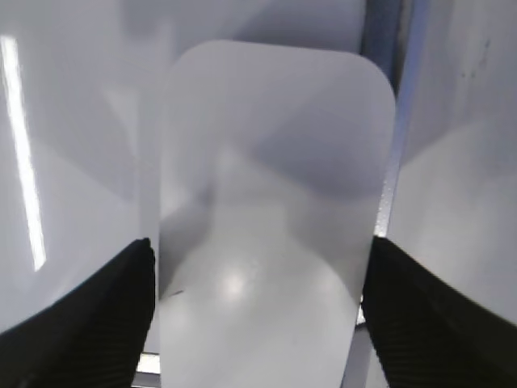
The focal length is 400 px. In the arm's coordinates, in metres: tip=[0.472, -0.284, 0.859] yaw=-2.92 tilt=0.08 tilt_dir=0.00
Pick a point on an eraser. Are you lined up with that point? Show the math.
Eraser: pixel (271, 203)
Spot straight below the gripper: (256, 262)
Offset right in the picture ~ 0.005 m
Offset up in the picture ~ 0.025 m
Picture right, in the arm's axes = (cos(yaw), sin(yaw)) = (cos(-2.92), sin(-2.92)) = (-0.976, -0.220)
Picture up, in the arm's axes = (-sin(yaw), cos(yaw)) = (0.220, -0.976)
Move = offset right * picture right + offset up * picture up = 0.005 * (-0.976, -0.220) + 0.025 * (0.220, -0.976) = (0.001, -0.026) m
Goal = tip + move = (0.472, -0.284) + (0.001, -0.026) = (0.473, -0.310) m
Length of the move = sqrt(0.001**2 + (-0.026)**2) = 0.026 m
Lined up (within 0.02 m)? 0.026 >= 0.02, so no
